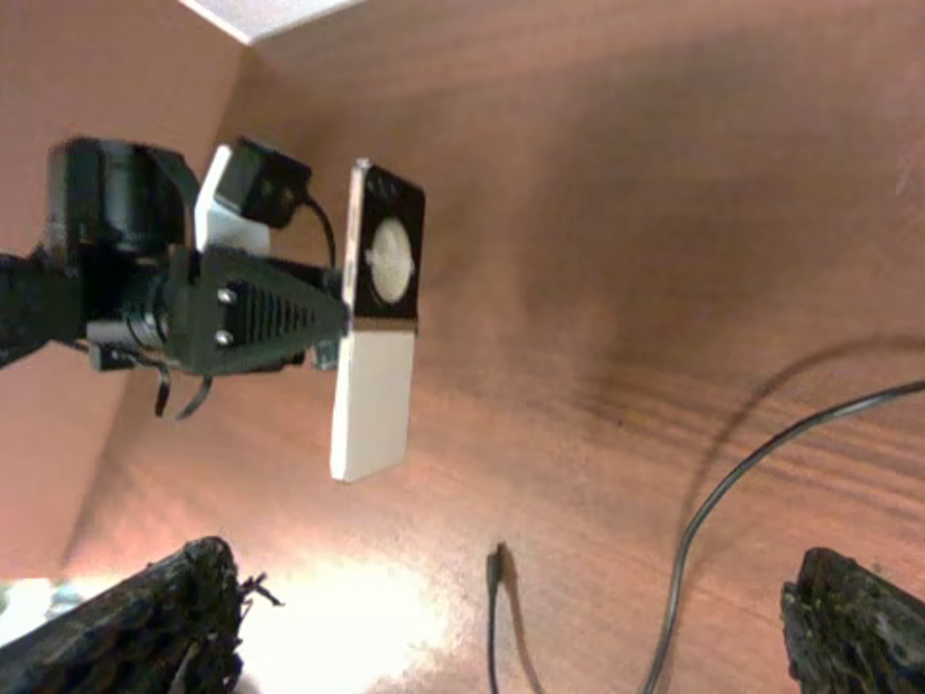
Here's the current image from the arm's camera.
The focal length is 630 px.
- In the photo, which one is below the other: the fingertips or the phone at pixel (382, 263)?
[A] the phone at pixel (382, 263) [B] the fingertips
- [B]
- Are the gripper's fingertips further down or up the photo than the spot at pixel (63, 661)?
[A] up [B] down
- [A]
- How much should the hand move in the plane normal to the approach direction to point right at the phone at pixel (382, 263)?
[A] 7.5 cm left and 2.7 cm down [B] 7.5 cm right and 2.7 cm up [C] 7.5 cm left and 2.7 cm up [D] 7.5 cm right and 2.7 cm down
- [A]
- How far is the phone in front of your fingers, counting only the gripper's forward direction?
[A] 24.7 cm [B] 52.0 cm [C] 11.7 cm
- [A]
